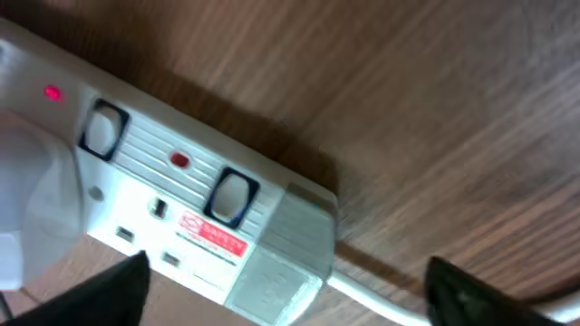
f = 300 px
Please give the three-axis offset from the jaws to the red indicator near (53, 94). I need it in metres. 0.087 meters left; 0.049 meters up; 0.036 meters forward
